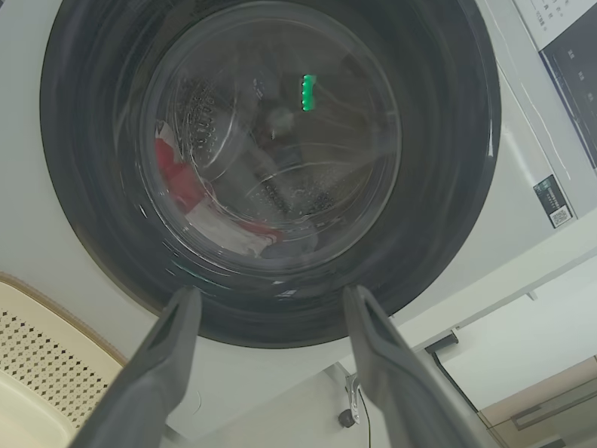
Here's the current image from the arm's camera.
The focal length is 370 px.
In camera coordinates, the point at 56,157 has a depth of 35 centimetres.
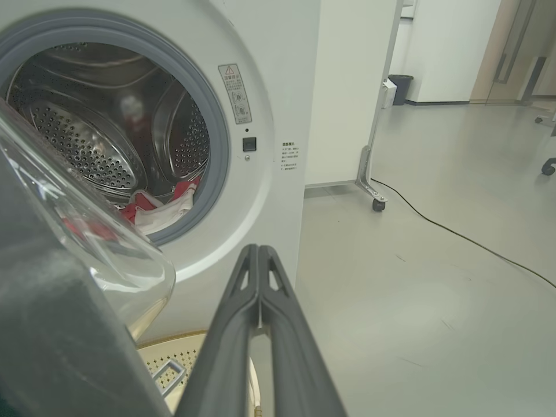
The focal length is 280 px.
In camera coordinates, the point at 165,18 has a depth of 31 centimetres.
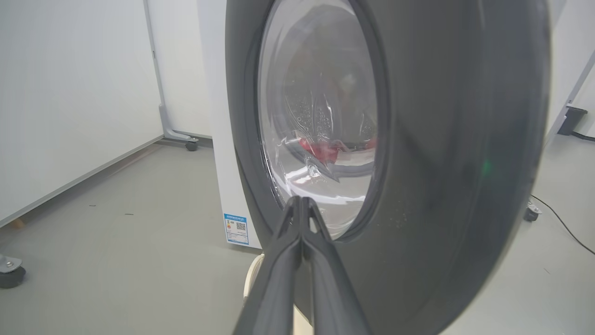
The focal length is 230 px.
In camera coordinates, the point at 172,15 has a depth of 90 centimetres.
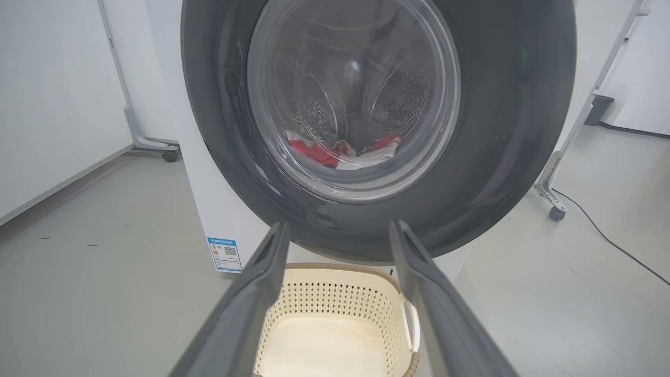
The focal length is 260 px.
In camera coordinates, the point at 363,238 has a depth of 38 centimetres.
